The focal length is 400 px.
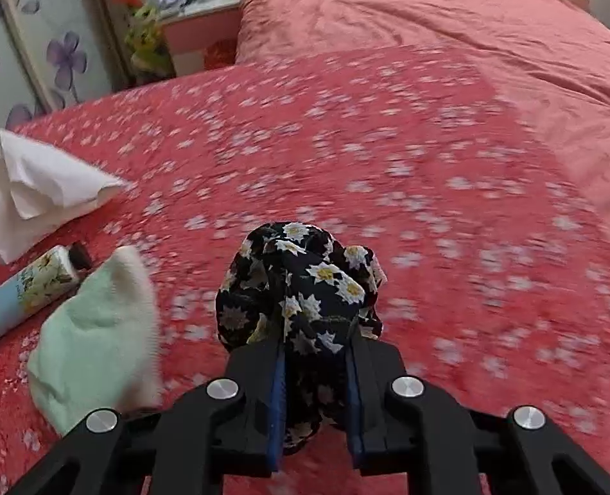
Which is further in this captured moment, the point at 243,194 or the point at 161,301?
the point at 243,194

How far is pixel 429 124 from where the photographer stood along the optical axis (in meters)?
0.25

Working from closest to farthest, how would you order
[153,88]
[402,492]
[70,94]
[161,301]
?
[402,492] → [161,301] → [153,88] → [70,94]

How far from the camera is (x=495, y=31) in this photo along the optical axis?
3.254 ft

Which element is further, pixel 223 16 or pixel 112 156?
pixel 223 16

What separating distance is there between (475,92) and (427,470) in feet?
0.95

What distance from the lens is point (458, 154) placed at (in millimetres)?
222

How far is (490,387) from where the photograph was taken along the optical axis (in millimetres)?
132

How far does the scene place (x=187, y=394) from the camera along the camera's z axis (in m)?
0.08

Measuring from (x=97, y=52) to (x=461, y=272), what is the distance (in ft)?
7.14

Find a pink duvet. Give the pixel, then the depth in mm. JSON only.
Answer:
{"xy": [510, 74], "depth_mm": 794}

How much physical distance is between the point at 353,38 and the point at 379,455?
1105 mm

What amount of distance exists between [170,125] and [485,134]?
9.14 inches

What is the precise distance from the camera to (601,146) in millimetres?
563

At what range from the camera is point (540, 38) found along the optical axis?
94.6cm

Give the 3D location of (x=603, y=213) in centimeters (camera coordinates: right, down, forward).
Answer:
(44.7, -4.1, 47.2)

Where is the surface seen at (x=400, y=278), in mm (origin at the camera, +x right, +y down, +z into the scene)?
(42, 14, 172)

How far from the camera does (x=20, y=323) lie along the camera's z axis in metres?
0.17
